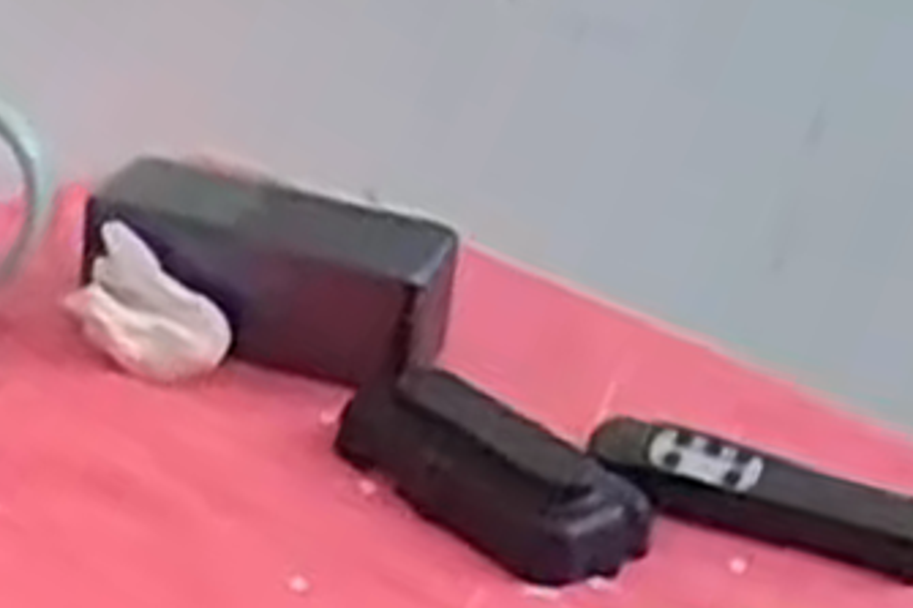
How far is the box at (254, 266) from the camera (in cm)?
73.0
